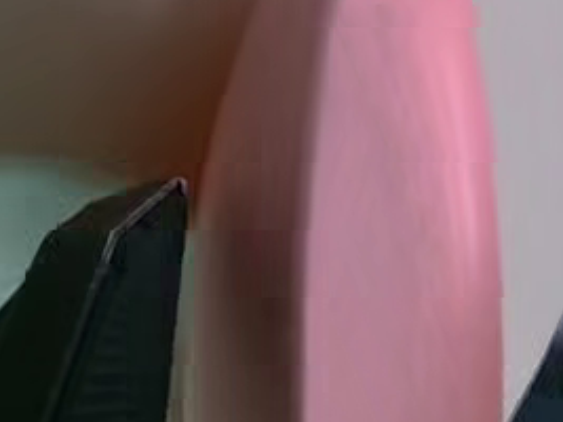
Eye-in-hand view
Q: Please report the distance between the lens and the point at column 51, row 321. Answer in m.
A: The camera is 0.070 m from the point at column 51, row 321.
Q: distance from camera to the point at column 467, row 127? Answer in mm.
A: Estimated at 257 mm.
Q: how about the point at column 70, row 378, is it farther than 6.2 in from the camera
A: No
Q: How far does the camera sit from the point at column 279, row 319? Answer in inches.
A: It's roughly 3.8 in from the lens.
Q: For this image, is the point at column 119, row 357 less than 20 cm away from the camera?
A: Yes
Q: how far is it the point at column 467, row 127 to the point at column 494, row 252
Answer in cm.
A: Best guess: 4.8 cm.
